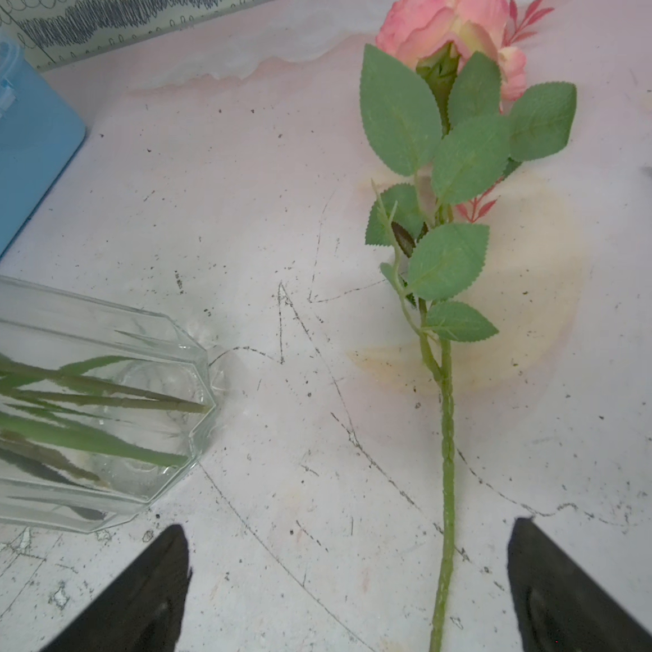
### whats the distance to the deeper pink rose from the gripper fingers
The straight-line distance between the gripper tips and the deeper pink rose is 20.3 cm.

